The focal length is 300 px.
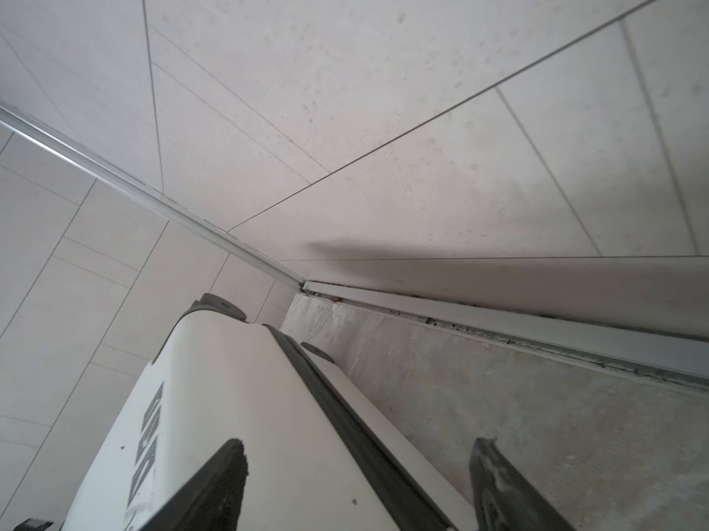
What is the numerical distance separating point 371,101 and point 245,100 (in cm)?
9.7

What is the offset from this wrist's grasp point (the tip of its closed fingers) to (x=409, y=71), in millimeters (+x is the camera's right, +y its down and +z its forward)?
(26, -133, 41)

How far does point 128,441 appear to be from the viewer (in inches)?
9.16

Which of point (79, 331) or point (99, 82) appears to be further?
point (79, 331)

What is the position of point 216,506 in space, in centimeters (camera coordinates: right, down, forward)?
(-3.4, 5.6, 6.9)

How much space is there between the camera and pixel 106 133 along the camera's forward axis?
0.410 m

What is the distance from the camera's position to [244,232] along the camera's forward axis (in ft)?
1.946

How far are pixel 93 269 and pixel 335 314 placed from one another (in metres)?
0.490

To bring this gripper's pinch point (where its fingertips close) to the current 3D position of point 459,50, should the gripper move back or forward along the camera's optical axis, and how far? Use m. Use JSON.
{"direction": "forward", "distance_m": 0.025}

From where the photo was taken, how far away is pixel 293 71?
0.162m

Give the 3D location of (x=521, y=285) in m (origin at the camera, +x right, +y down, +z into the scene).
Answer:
(0.137, 0.017, 0.247)

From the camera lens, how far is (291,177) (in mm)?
277

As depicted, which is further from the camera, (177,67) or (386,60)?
(177,67)

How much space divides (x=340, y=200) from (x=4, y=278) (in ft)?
2.173

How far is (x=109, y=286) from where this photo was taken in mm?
593

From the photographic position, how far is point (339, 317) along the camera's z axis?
1.684 feet

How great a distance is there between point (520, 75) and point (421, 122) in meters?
0.048

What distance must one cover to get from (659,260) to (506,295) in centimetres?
12.4

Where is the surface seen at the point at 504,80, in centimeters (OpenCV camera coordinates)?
(5.6, -6.5, 11.8)

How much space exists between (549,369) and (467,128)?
191 millimetres

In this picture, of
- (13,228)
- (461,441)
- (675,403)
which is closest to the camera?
(675,403)

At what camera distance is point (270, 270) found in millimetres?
737

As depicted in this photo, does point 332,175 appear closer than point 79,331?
Yes

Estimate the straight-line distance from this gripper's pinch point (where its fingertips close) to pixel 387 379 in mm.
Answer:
284

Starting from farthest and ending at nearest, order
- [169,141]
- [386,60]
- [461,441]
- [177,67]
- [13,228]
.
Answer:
[13,228]
[169,141]
[461,441]
[177,67]
[386,60]

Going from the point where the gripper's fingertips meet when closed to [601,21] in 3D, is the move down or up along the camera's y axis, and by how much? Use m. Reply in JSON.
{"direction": "up", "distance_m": 0.122}

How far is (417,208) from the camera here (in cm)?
22.4
